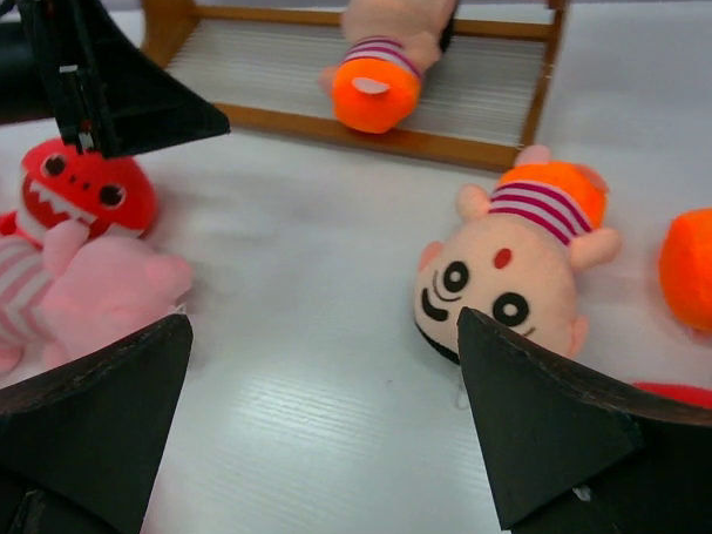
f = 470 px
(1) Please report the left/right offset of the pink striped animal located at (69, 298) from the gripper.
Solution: Looks like 8.2 inches left.
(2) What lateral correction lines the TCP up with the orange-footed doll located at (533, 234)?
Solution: 5.1 inches right, roughly.
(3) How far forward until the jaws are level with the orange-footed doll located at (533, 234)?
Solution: The orange-footed doll located at (533, 234) is 4.8 inches ahead.
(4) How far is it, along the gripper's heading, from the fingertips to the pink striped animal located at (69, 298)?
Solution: Estimated 5.2 inches.
